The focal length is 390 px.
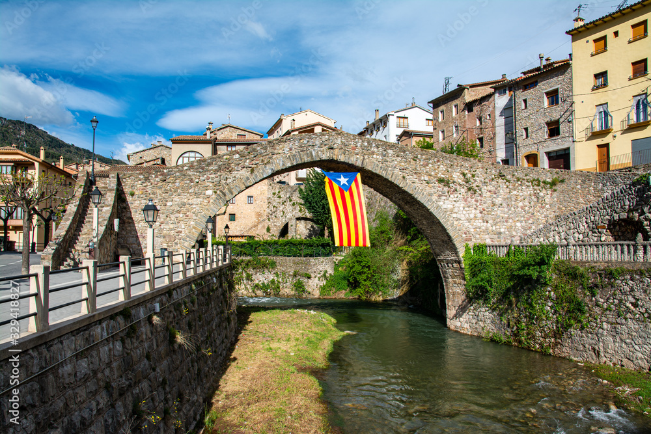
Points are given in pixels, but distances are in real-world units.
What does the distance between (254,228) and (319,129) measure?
1318 cm

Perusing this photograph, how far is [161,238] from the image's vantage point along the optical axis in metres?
12.4

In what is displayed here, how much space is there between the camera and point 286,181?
4566 cm

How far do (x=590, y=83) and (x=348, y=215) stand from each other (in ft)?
63.5

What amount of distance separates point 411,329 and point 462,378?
17.9 ft

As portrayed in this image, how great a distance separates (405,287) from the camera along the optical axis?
23.7 metres

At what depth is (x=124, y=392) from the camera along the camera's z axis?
4430 millimetres

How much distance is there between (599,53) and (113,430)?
29012 mm

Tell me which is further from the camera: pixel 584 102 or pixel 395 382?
pixel 584 102

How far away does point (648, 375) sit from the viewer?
351 inches

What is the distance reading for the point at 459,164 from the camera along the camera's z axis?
49.1 ft

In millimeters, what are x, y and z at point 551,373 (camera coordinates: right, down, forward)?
(5797, 4004, 10094)

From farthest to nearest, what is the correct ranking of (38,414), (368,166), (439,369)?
1. (368,166)
2. (439,369)
3. (38,414)

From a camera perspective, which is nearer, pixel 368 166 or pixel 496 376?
pixel 496 376

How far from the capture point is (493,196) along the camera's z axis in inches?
597

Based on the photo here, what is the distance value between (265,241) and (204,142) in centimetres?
1164

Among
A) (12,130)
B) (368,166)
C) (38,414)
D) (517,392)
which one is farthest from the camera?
(12,130)

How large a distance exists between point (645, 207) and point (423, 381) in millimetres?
9227

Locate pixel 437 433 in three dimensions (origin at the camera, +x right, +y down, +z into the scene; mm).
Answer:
(2139, 4117, 7504)

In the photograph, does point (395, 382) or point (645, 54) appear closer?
point (395, 382)

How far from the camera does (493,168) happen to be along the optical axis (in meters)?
15.4

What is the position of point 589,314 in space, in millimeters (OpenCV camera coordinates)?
(6969, 2578, 10398)

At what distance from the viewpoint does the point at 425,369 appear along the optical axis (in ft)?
36.3
